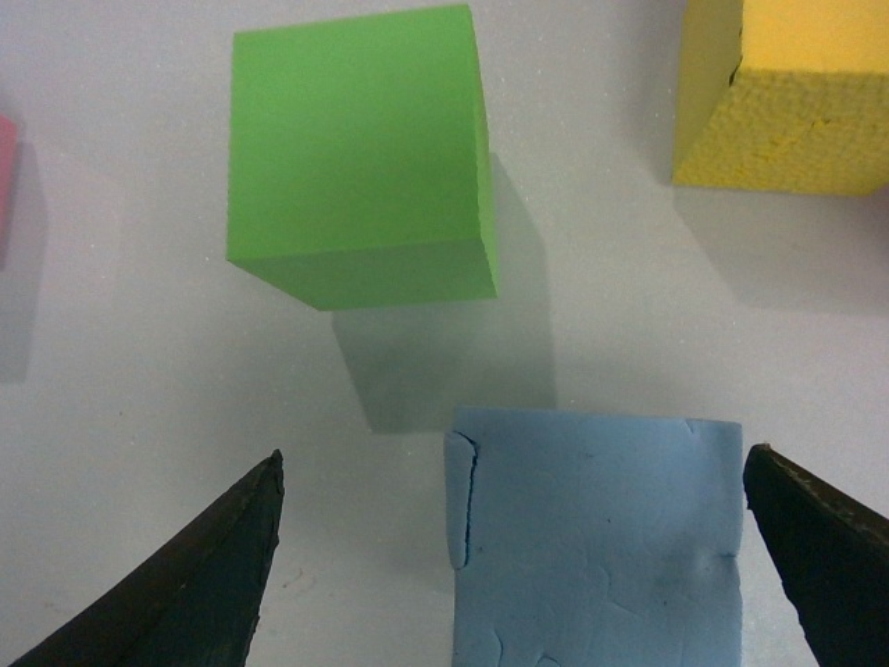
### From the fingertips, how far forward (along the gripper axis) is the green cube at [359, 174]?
2.4 inches

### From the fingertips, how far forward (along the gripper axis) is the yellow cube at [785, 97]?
2.7 inches

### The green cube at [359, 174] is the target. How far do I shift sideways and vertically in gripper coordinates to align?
left: 1.1 inches, up: 1.5 inches

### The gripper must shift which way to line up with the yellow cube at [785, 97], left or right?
right

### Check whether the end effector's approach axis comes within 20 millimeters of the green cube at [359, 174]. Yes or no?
no

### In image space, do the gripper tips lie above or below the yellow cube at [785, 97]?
below

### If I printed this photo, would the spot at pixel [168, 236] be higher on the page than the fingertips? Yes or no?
yes

